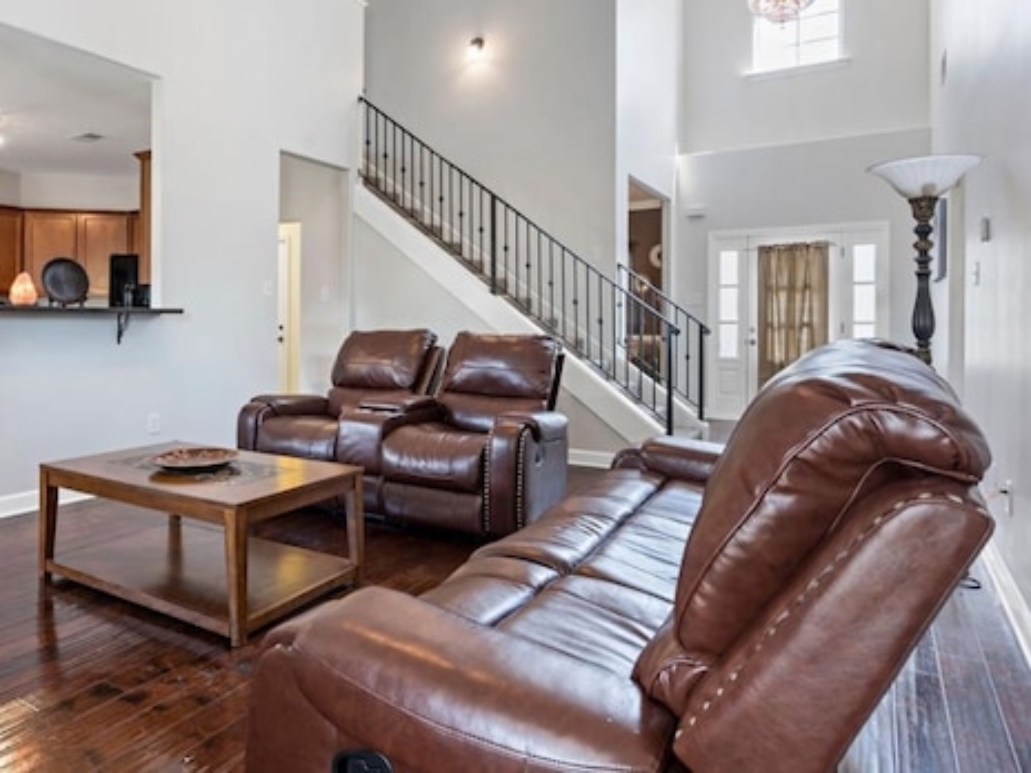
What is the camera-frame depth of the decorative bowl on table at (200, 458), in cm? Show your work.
Edge pixels: (153, 460), (235, 460)
Real size parallel to the image plane ≈ 30.9 cm
Size in the image = 235 - 153 = 82 px
Focal length ≈ 730 px
Distance = focal length * real size / size in the image = 730 * 30.9 / 82 = 275.1 cm
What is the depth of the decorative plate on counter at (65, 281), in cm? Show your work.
Edge pixels: (64, 257), (64, 306)
Real size parallel to the image plane ≈ 30.3 cm
Size in the image = 306 - 257 = 49 px
Distance = focal length * real size / size in the image = 730 * 30.3 / 49 = 451.4 cm
